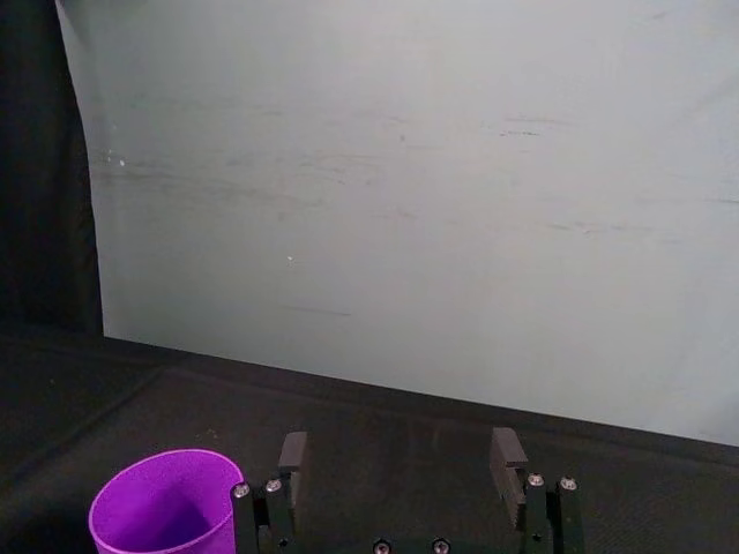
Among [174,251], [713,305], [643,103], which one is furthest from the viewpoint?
[174,251]

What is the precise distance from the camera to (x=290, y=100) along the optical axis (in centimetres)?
70.6

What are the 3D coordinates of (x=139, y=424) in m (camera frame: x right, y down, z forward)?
(-0.194, 0.124, 0.382)

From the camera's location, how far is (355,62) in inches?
26.35

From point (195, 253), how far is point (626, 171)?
70.2 cm

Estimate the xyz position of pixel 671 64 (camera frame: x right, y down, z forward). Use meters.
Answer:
(0.389, -0.275, 0.578)

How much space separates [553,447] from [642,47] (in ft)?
1.708

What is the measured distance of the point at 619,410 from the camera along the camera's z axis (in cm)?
72.0

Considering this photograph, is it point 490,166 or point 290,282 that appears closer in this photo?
point 490,166

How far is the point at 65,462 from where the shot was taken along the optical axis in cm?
33.4

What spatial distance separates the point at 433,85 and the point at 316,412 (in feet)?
1.595

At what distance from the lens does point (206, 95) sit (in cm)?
73.5

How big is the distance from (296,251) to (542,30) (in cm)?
48.4

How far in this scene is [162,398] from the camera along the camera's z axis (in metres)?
0.418

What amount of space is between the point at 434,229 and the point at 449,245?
0.034 meters

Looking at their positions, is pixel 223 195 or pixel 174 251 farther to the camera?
pixel 174 251

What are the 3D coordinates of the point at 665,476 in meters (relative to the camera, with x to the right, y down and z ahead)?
(0.235, 0.157, 0.356)

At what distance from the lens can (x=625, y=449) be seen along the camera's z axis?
384 millimetres

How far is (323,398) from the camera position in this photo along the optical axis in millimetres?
436

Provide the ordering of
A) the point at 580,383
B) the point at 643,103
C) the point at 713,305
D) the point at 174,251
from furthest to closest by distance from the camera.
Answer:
the point at 174,251, the point at 580,383, the point at 713,305, the point at 643,103

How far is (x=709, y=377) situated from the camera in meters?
0.676

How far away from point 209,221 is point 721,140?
2.527 feet
